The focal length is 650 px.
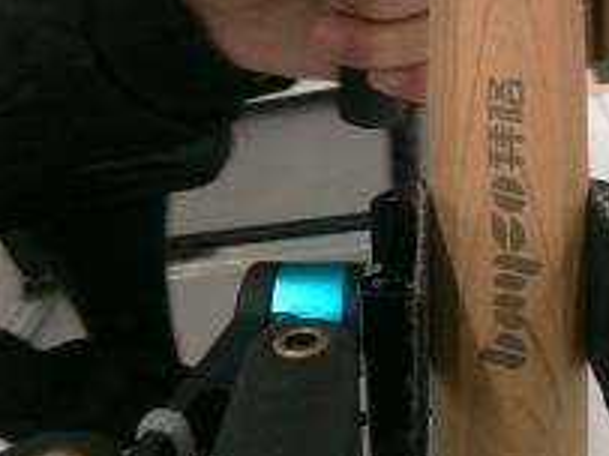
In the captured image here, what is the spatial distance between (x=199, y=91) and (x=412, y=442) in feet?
0.804

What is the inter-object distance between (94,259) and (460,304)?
0.398m

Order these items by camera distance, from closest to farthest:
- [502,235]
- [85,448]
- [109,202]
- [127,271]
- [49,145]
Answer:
[85,448] < [502,235] < [49,145] < [109,202] < [127,271]

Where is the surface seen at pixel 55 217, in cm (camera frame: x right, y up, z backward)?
(-14.4, 0.7, -42.5)

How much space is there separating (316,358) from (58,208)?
378 millimetres

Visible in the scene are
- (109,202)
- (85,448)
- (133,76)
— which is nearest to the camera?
(85,448)

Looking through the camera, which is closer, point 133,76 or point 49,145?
point 133,76

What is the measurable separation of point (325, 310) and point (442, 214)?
0.020 metres

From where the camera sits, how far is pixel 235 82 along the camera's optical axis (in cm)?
29.5

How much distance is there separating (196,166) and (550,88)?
34.2 cm

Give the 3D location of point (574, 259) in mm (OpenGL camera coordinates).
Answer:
(37, -4, -84)

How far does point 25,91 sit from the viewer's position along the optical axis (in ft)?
1.062

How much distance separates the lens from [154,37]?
0.932 feet

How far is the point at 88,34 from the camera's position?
0.300 meters

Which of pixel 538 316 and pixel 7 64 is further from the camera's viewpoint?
pixel 7 64

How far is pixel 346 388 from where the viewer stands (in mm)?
63

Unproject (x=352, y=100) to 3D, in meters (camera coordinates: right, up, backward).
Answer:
(0.019, 0.049, -0.251)

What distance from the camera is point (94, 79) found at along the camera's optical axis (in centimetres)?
31.1

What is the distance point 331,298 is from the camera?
0.279ft

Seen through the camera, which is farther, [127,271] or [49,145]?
[127,271]

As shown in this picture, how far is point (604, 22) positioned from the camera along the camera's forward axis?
5.367 feet

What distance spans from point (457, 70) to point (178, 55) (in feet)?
0.728

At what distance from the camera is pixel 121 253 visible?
0.457 m
